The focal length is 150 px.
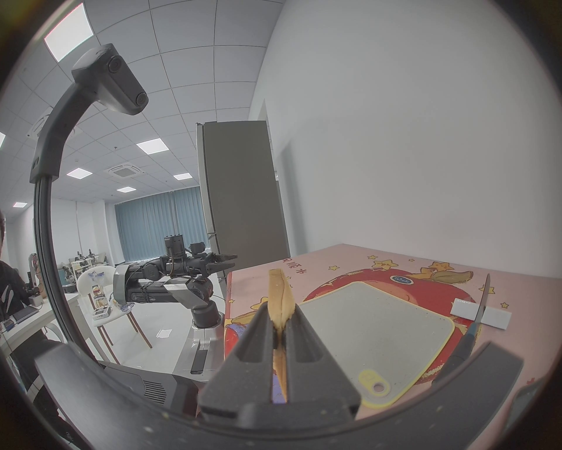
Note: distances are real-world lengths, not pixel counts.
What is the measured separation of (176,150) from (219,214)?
3292 mm

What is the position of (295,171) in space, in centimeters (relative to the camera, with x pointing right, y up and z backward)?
(11.8, 42.7, -116.0)

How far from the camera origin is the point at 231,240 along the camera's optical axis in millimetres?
957

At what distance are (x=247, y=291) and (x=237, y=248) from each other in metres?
0.58

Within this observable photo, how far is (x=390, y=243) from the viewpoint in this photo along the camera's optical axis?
19.61 inches

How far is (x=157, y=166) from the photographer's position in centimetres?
326.4

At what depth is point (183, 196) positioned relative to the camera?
14.594 feet

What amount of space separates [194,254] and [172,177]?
17.382 feet

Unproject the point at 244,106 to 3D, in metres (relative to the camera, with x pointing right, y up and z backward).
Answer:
(-0.610, 2.035, -2.153)

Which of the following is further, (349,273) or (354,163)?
(354,163)

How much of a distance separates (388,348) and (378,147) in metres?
0.60

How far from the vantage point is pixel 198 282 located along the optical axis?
0.40 meters

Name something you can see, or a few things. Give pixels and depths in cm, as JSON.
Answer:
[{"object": "bread", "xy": [280, 300], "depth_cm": 8.0}]

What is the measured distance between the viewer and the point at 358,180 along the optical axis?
0.60 m

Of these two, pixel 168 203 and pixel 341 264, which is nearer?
pixel 341 264

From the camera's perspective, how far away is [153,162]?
2974 mm

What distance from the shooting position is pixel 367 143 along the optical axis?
0.51 m

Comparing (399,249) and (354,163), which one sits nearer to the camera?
(399,249)
